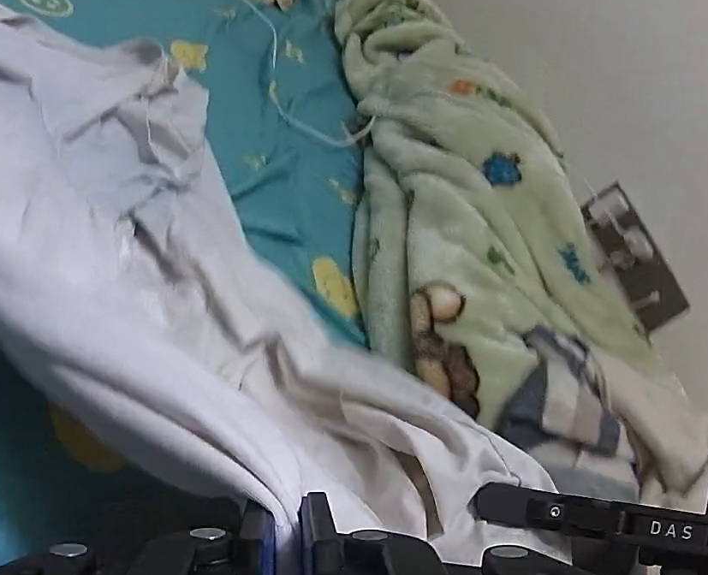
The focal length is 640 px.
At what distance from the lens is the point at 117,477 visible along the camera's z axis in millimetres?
349

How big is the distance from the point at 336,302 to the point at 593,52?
0.79m

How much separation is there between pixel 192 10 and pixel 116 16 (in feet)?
0.56

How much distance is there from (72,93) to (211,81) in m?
0.29

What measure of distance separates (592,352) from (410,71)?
0.52 meters

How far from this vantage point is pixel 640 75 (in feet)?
3.40

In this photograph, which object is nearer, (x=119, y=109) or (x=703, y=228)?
(x=119, y=109)

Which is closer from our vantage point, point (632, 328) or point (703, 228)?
point (632, 328)

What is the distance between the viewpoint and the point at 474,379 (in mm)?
566

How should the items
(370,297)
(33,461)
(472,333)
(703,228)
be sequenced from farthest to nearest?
(703,228), (370,297), (472,333), (33,461)

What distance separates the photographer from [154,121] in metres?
0.54

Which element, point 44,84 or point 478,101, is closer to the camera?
point 44,84

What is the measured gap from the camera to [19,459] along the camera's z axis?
1.035ft

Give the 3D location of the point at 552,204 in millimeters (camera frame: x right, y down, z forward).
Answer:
(247, -105, 770)

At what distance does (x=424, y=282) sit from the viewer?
63.0 centimetres

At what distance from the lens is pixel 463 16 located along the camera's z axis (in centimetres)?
135.9

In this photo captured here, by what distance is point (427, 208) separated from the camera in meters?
0.71

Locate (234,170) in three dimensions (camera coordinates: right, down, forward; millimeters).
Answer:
(-122, -123, 655)

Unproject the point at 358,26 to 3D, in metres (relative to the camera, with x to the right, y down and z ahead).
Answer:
(0.016, -0.477, 1.110)

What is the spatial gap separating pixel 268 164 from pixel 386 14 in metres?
0.56

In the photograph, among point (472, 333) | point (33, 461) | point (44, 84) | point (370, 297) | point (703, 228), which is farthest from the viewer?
point (703, 228)

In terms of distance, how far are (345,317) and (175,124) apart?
26.4 centimetres

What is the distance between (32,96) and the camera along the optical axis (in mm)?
452
